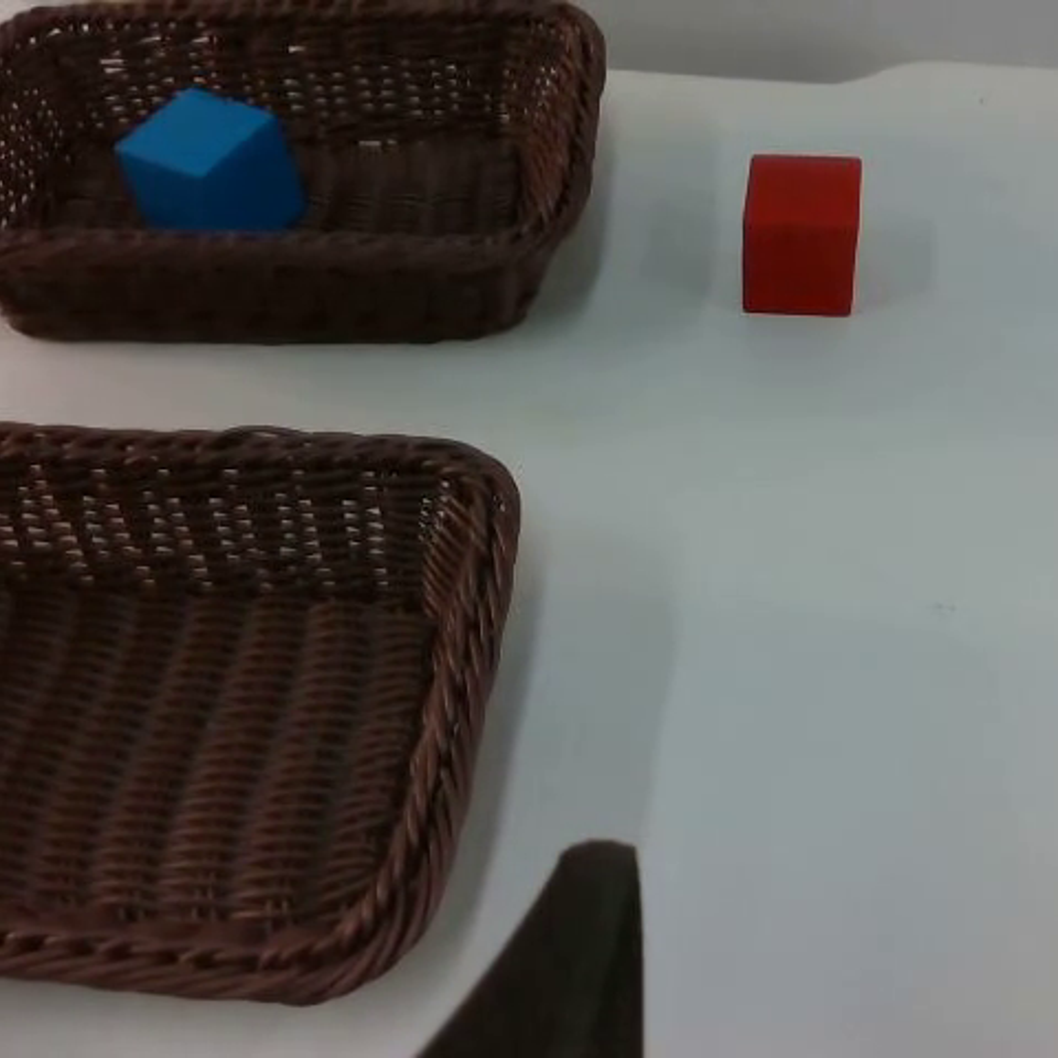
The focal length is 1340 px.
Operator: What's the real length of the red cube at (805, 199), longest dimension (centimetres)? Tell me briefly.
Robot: Probably 6.7 cm.
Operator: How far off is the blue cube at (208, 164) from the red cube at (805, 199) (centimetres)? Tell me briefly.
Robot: Somewhere around 25.0 cm.
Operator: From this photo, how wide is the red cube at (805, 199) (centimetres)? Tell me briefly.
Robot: Somewhere near 4.7 cm.
